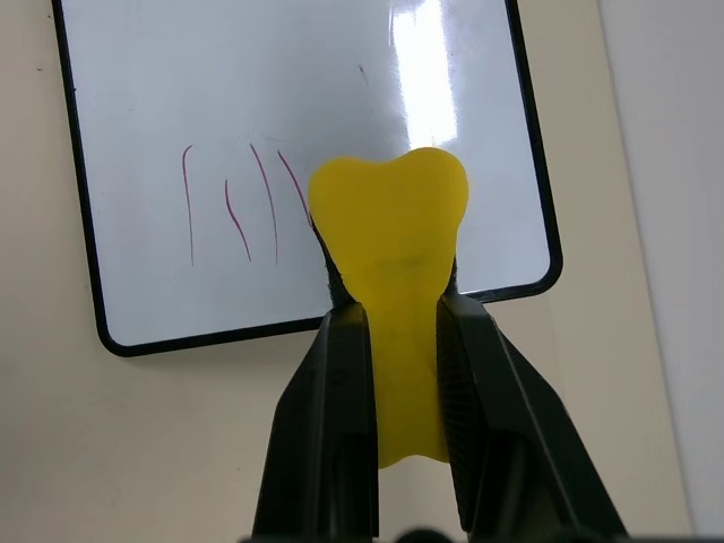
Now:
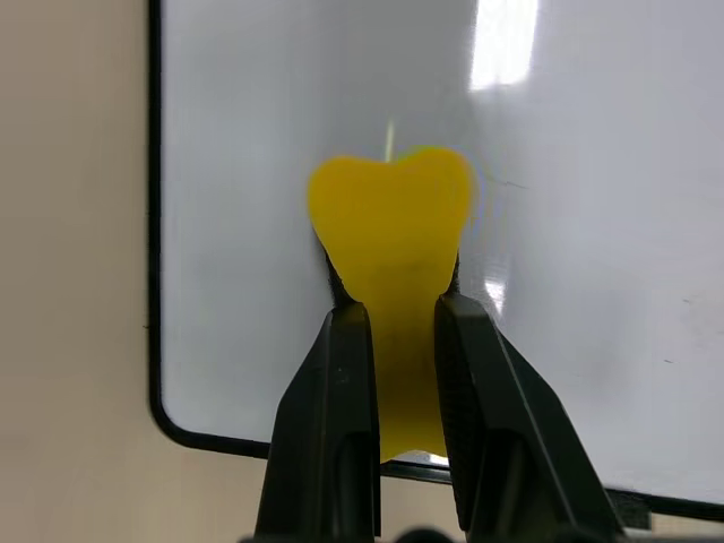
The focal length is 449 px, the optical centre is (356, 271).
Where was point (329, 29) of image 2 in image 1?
out of view
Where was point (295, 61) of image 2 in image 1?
out of view
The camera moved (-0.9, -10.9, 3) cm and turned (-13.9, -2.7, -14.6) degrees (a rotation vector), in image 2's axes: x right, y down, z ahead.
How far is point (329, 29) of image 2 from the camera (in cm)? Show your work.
In image 1: out of view, so can't triangulate
Estimated depth ≈ 12.0 cm
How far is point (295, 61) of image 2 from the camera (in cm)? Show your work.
In image 1: out of view, so can't triangulate
Estimated depth ≈ 12.2 cm
